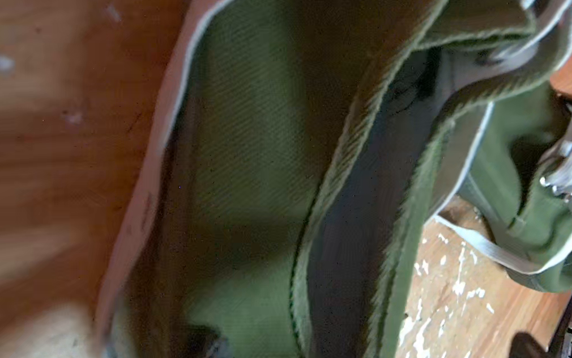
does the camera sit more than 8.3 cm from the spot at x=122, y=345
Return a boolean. True
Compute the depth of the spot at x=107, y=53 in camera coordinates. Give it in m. 0.117 m
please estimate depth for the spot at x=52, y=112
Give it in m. 0.112 m
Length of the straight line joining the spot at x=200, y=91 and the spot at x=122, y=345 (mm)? 73 mm
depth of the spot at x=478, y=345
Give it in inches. 11.7 in
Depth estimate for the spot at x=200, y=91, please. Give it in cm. 10.4 cm
